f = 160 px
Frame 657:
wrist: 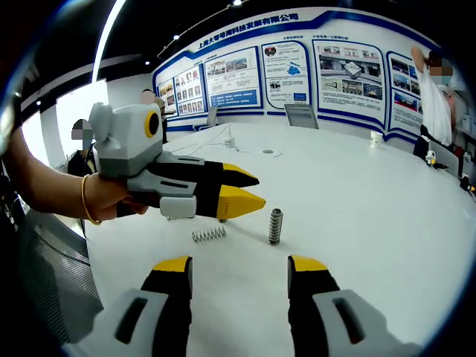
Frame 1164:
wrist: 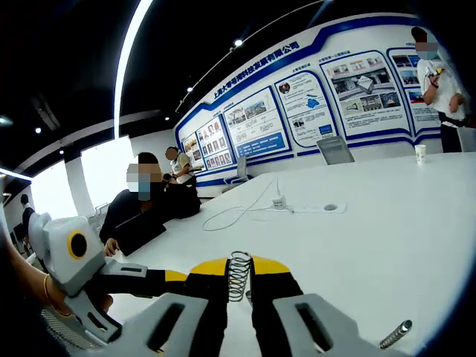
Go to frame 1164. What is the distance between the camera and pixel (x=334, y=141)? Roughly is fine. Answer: 1290 millimeters
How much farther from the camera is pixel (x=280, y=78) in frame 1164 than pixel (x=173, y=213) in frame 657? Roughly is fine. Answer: 1739 millimeters
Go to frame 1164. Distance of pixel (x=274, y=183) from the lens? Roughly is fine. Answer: 872 millimeters
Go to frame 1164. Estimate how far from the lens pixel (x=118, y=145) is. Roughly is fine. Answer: 3383 millimeters
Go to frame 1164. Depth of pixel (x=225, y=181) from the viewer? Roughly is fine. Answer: 3324 millimeters
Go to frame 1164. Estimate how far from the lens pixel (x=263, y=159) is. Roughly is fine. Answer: 2663 millimeters
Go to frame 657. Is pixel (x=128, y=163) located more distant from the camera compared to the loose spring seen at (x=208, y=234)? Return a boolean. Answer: false
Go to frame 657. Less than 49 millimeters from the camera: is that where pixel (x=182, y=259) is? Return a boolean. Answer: false
